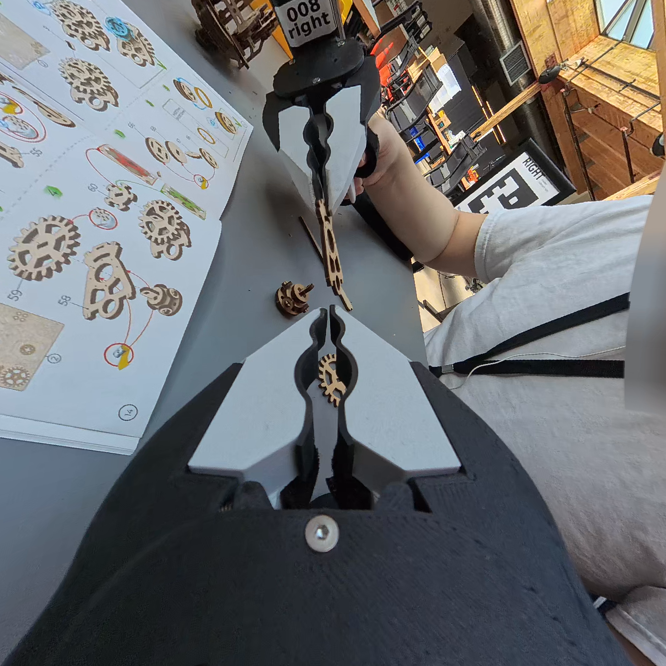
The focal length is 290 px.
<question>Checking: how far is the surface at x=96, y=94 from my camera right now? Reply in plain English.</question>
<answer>Around 0.163 m.</answer>
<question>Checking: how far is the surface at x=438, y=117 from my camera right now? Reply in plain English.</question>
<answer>Around 4.333 m.</answer>
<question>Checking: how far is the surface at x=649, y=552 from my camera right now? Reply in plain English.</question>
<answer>Around 0.209 m.</answer>
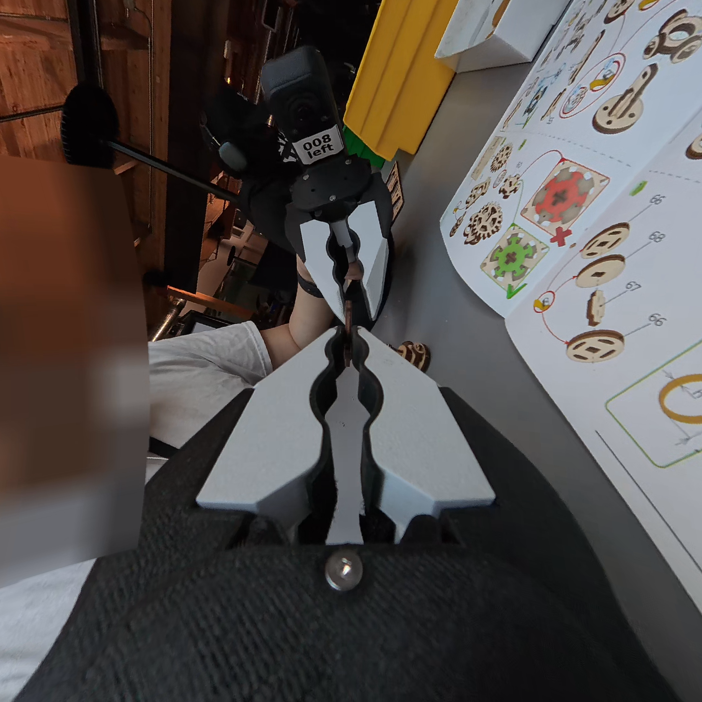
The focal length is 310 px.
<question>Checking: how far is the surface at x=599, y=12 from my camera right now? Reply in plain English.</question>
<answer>Around 0.145 m.</answer>
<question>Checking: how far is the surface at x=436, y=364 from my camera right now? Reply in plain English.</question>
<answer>Around 0.203 m.</answer>
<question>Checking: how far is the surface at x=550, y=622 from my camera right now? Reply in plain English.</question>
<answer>Around 0.044 m.</answer>
